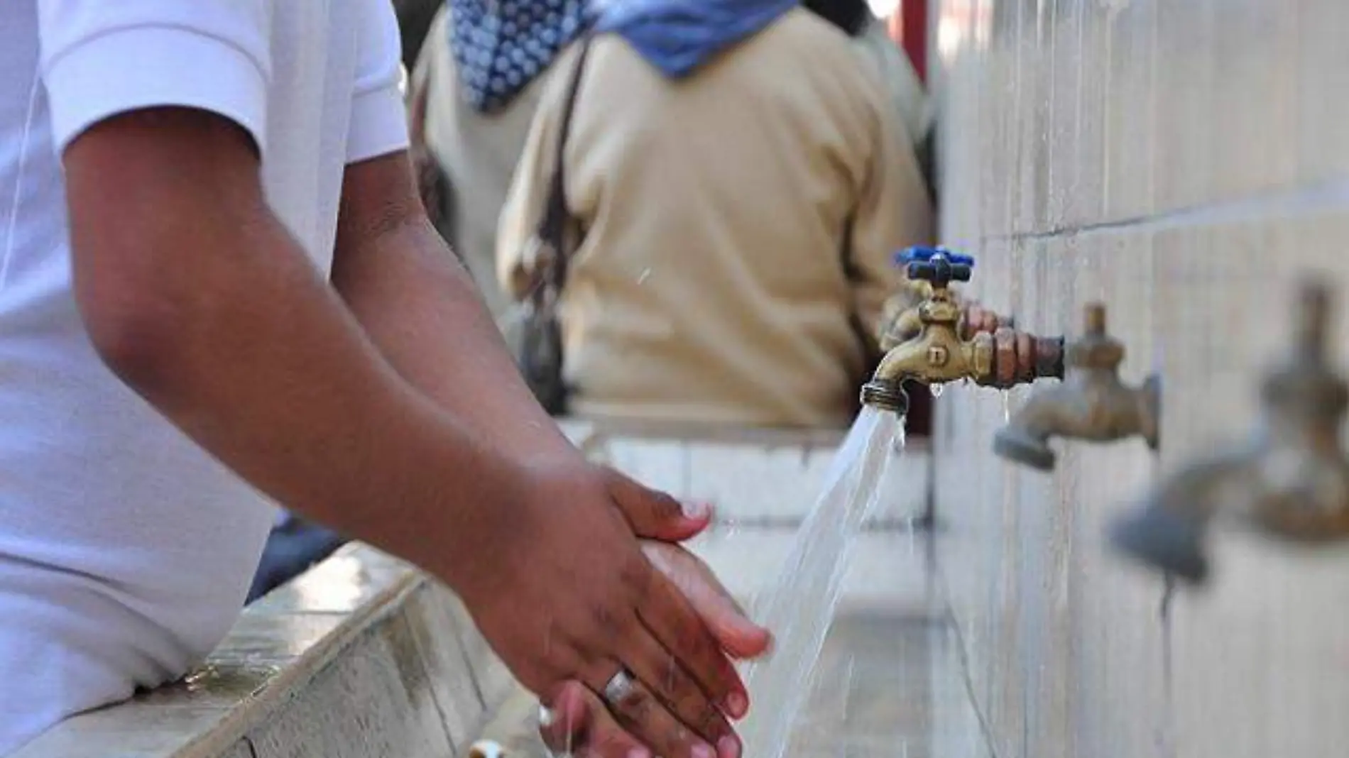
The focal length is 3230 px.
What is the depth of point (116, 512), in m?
1.389
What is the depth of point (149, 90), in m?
1.148
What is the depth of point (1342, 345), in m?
0.961
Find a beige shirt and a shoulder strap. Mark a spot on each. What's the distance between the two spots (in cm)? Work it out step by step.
Beige shirt: at (725, 228), depth ≈ 317.5 cm
Shoulder strap: at (557, 182), depth ≈ 325.9 cm
Difference across the image ≈ 17.5 cm
Depth difference = 325.9 − 317.5 = 8.4 cm
Total distance = √(difference across the image² + depth difference²) = √(17.5² + 8.4²) = 19.4 cm
